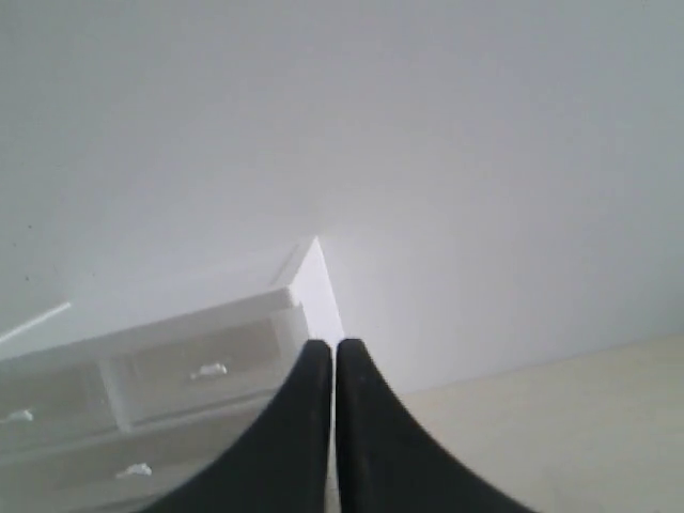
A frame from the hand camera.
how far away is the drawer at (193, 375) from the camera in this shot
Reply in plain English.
Close to 463 mm.
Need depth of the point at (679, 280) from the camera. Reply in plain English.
The depth is 654 mm.
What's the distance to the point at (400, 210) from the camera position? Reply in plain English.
The camera is 644 mm from the point at (400, 210).
